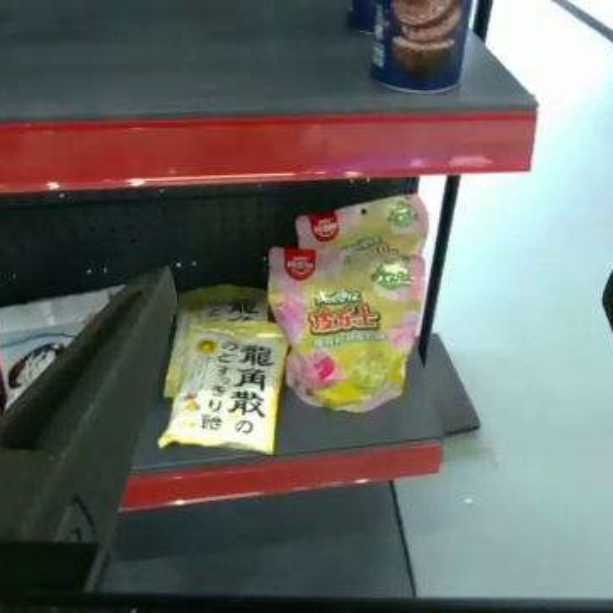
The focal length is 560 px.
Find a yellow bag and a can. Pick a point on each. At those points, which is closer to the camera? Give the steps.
Yellow bag: pixel (230, 385), depth ≈ 69.8 cm
Can: pixel (419, 33), depth ≈ 36.8 cm
Comparison: 36.8 < 69.8
Answer: can
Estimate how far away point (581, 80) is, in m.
2.705
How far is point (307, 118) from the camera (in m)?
0.362
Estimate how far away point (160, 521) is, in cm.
100.6
